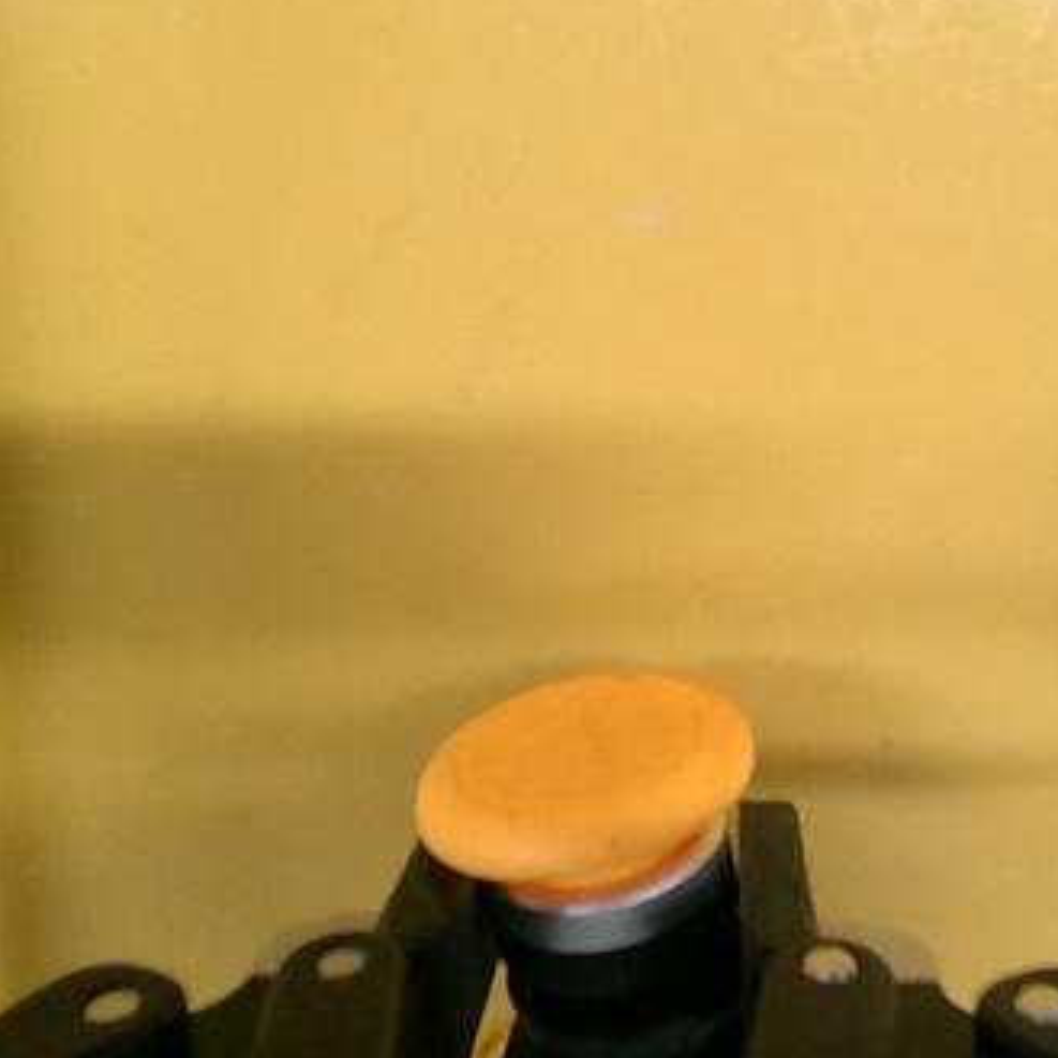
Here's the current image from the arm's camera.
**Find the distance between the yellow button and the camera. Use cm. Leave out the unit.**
13.9

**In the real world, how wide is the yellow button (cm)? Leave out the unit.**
3.9

